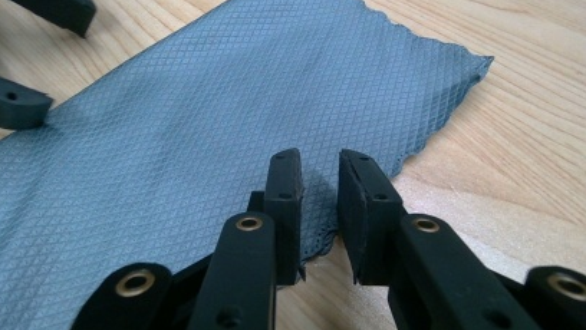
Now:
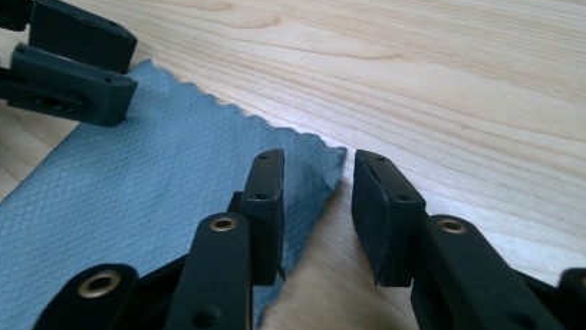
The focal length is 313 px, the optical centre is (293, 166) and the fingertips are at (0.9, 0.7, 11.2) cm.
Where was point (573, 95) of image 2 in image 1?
out of view
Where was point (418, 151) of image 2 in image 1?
[539, 82]
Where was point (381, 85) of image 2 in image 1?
[508, 29]
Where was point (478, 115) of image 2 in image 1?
out of view
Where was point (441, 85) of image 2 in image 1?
[560, 40]
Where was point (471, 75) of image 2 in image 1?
out of view
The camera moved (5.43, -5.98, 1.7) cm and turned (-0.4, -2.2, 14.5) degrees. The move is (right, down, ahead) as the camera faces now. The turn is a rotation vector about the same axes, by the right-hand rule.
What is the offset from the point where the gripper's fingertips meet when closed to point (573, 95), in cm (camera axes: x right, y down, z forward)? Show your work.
Match in image 1: out of view, so can't triangulate
Depth ≈ 11.6 cm
Right of the camera = (x - centre x) * depth / focal length = (573 - 293) * 11.6 / 313 = 10.4 cm
Down from the camera = (y - centre y) * depth / focal length = (95 - 166) * 11.6 / 313 = -2.6 cm
From the fingertips = (right, down, depth) - fingertips = (10.4, -2.6, 11.6) - (0.9, 0.7, 11.2) = (9.5, -3.3, 0.4) cm
Between the fingers? no
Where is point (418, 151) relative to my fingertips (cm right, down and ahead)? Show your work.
Match in image 1: (539, 82)
Lens distortion: small
Without the rotation = (539, 82) rotated by (0.4, 2.2, -14.5) degrees = (529, 15)
Parallax in y = 15 - 151 = -136 px
Pixels from centre = 15 - 166 = -151 px
Depth = (focal length * move down - pixels from centre * move ahead) / parallax = (313 * (-5.98) - (-151) * 1.7) / (-136) = (-1871.74 - (-256.7)) / (-136) = -1615.04 / (-136) = 11.9 cm
Right of the camera = (x - centre x) * depth / focal length = (418 - 293) * 11.9 / 313 = 4.8 cm
Down from the camera = (y - centre y) * depth / focal length = (151 - 166) * 11.9 / 313 = -0.6 cm
From the fingertips = (right, down, depth) - fingertips = (4.8, -0.6, 11.9) - (0.9, 0.7, 11.2) = (3.9, -1.3, 0.7) cm
Between the fingers? maybe
